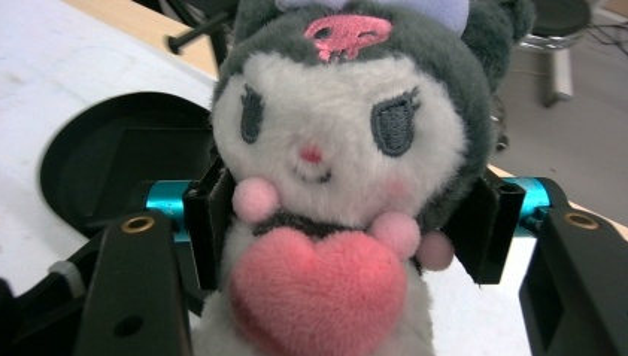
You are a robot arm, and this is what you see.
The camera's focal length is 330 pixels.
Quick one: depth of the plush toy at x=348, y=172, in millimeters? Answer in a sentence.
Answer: The distance between the lens and the plush toy at x=348, y=172 is 71 millimeters.
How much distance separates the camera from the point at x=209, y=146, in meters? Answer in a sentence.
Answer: The point at x=209, y=146 appears at a camera distance of 0.314 meters.
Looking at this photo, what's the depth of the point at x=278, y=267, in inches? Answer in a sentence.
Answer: The point at x=278, y=267 sits 2.6 inches from the camera.
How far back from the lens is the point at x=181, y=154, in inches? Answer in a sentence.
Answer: The distance between the lens and the point at x=181, y=154 is 12.2 inches.
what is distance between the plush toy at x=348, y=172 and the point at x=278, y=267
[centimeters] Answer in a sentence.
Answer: Measured in 3D, the distance from the plush toy at x=348, y=172 to the point at x=278, y=267 is 2.5 centimeters.
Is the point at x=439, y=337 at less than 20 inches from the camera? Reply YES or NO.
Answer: YES
